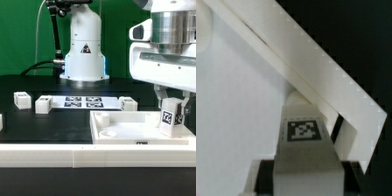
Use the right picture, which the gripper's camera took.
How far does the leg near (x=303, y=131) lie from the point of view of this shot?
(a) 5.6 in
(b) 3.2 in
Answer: b
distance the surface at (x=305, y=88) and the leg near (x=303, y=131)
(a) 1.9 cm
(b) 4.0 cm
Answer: b
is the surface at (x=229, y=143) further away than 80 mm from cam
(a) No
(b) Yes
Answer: b
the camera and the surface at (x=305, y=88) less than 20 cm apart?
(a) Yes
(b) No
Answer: a
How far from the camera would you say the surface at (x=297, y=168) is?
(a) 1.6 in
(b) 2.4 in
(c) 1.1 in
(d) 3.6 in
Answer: b
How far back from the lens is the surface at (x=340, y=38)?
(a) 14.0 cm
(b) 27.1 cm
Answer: a
